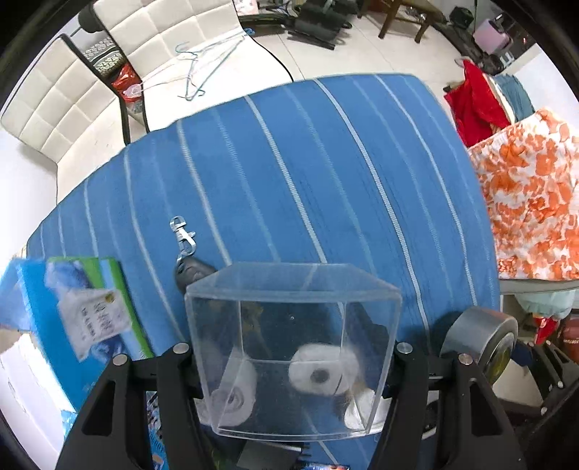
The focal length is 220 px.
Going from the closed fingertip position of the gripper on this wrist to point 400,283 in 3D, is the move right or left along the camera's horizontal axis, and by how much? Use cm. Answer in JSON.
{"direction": "right", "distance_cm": 8.9}

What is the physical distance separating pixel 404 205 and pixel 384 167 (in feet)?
0.117

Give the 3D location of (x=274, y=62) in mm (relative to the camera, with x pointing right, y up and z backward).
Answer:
(-47, 524, -471)

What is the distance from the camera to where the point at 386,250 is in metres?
0.165

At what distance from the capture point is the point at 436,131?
16.8 cm

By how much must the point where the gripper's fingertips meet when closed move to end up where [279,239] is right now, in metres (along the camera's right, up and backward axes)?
(-0.008, 0.039, -0.033)

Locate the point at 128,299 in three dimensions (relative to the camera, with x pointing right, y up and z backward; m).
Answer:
(-0.144, -0.048, -0.154)

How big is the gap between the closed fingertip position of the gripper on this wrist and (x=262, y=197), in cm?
8.1

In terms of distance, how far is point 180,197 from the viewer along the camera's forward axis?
16.1cm

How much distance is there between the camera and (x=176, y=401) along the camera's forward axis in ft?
0.158

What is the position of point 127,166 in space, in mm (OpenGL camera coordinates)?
(-157, 76, -160)

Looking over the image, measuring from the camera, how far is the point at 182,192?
0.529ft

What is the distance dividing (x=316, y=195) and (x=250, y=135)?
0.240 ft

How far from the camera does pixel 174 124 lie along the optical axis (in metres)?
0.163

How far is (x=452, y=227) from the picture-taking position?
6.55 inches

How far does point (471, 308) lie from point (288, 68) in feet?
4.186

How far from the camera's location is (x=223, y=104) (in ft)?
0.539

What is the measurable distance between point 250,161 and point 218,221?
53 mm

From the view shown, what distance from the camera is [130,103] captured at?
0.507 metres

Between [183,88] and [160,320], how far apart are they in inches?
24.88

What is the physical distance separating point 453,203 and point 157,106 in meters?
0.714

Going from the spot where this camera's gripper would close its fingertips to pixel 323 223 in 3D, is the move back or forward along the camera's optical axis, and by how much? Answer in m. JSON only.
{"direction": "forward", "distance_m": 0.034}
